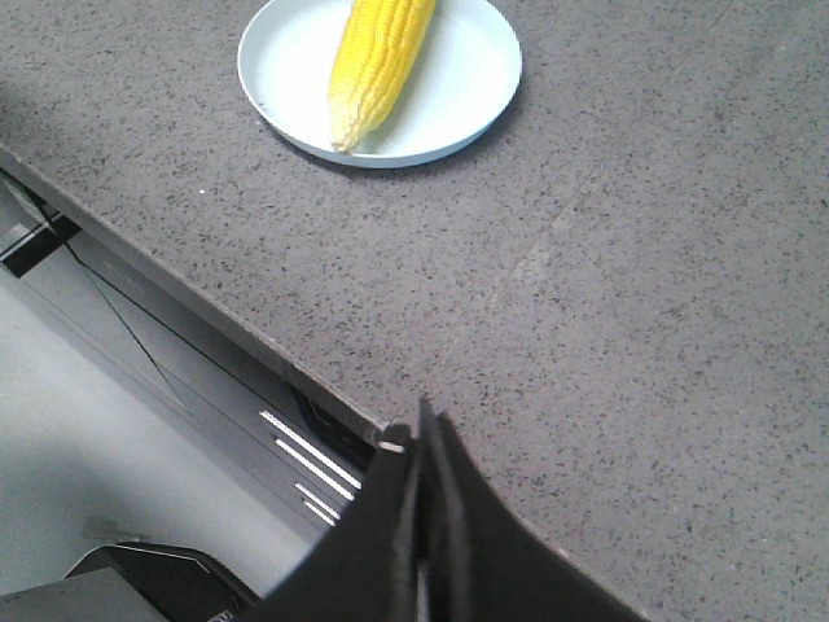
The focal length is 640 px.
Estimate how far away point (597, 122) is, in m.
0.42
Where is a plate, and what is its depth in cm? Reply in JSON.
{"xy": [461, 84], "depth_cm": 43.0}
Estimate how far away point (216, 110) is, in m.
0.41
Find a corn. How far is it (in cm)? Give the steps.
Location: (384, 33)
Opposite edges: (336, 57), (404, 82)
Size in pixels = √((404 - 336)² + (82 - 57)²) = 72 px
Actual size ≈ 4.3 cm
Distance = focal length · actual size / size in pixels = 640 · 4.3 / 72 = 38.2 cm
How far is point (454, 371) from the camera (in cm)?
32.5
